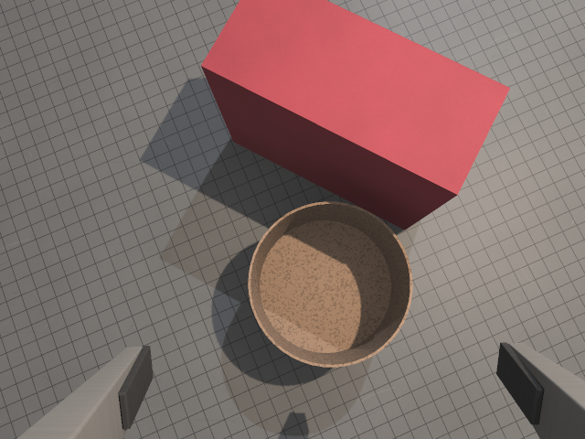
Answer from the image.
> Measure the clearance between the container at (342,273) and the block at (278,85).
0.012 m.
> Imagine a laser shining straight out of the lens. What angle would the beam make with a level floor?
81°.
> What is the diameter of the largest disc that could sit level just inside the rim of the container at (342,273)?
0.079 m.
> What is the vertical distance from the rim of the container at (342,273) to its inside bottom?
0.050 m.
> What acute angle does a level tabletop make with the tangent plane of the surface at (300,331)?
0°.
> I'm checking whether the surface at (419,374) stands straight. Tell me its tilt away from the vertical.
90°.
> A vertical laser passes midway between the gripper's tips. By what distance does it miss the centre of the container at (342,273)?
0.027 m.
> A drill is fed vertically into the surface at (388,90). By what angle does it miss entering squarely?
0°.
